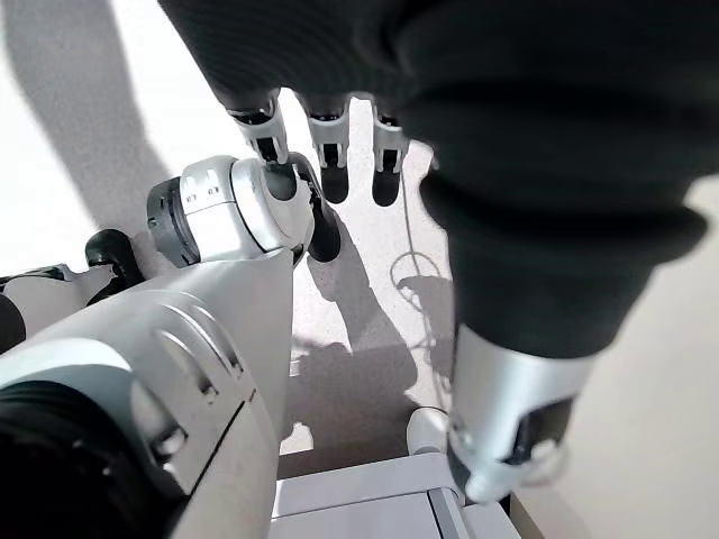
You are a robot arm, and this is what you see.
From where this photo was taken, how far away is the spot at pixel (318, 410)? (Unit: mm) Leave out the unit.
745
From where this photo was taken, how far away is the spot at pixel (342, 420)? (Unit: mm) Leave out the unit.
752
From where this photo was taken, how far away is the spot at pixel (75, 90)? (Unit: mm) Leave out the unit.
572
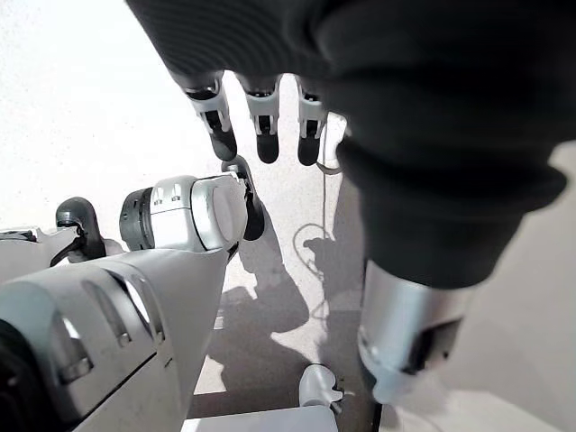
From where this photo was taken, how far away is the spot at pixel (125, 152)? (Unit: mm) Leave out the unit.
614
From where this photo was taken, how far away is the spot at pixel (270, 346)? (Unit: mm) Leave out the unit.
709
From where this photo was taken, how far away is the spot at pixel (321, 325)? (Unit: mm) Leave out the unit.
719
